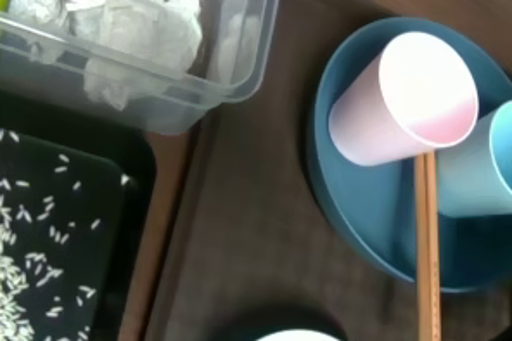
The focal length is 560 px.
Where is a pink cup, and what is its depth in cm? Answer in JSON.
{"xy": [405, 108], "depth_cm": 35.5}
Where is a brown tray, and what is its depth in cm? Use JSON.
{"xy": [263, 272], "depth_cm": 37.8}
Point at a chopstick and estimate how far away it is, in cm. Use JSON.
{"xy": [429, 184], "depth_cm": 39.7}
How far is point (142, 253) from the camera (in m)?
0.35
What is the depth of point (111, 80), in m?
0.31
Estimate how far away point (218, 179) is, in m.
0.38
